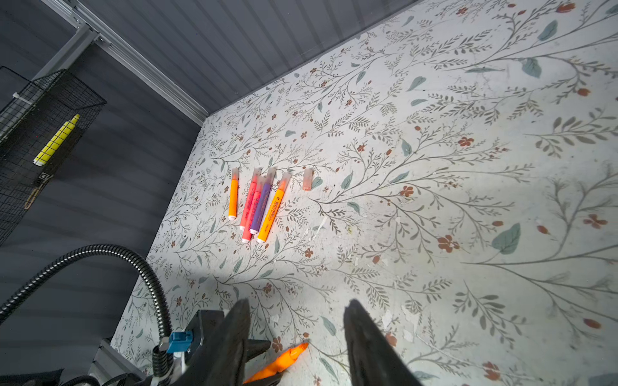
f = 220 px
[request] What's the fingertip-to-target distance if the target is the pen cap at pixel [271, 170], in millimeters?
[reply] 376mm.
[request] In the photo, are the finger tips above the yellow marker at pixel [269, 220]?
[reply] No.
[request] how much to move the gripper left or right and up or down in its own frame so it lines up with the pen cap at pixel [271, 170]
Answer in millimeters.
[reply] Left 51mm and down 87mm.
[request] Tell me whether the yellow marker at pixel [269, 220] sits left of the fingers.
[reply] Yes.
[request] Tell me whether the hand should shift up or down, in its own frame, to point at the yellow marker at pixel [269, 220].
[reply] Down.
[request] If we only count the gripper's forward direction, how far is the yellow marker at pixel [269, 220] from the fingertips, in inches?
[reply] 10.6in.
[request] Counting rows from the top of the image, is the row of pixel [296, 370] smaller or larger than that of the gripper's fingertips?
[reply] Larger.
